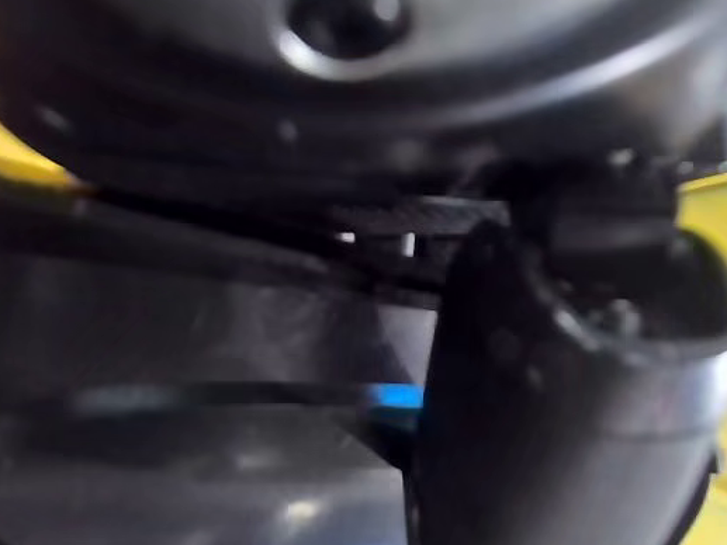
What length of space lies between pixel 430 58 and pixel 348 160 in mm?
14

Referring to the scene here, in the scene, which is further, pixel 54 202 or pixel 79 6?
pixel 54 202

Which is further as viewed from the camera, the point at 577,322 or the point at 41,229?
the point at 41,229

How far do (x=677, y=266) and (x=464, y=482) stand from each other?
0.139 ft

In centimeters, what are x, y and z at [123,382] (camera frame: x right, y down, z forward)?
(-5.5, 2.5, 9.2)

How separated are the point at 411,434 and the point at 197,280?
5.8cm

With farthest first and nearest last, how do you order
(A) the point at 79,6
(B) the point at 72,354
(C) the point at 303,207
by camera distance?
(B) the point at 72,354
(C) the point at 303,207
(A) the point at 79,6

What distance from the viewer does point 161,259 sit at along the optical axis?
3.40 inches

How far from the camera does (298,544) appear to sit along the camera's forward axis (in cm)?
10.9

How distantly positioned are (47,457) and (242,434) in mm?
45

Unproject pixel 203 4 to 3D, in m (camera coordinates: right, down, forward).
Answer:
(-0.015, -0.025, 0.042)

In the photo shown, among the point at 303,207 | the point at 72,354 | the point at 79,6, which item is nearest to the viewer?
the point at 79,6

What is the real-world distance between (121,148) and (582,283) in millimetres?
61

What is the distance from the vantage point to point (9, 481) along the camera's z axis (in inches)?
3.66

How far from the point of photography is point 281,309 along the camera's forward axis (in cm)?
9.5

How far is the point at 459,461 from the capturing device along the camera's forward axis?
0.212ft

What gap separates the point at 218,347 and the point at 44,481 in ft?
0.180

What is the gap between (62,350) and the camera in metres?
0.087

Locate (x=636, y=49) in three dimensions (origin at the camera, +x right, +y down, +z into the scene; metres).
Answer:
(0.026, -0.021, 0.043)

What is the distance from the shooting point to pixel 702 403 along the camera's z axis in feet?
0.161

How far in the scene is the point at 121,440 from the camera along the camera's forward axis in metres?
0.095

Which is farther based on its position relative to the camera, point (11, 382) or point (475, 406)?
point (11, 382)

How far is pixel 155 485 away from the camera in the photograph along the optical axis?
0.099 metres
